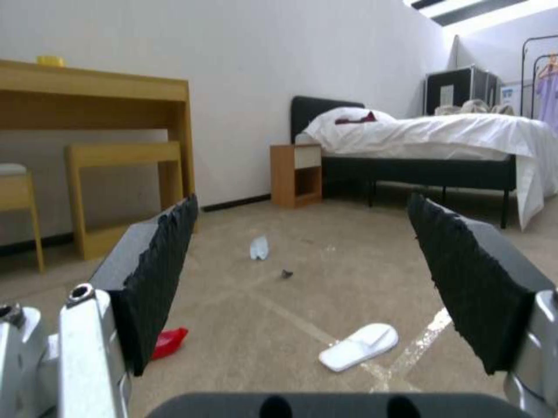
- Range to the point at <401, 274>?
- 1.24m
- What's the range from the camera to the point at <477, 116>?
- 1.88m
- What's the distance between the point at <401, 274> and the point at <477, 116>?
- 1.22m
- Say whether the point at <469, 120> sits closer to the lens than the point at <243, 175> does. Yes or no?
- yes
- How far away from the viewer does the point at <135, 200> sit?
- 2.10m
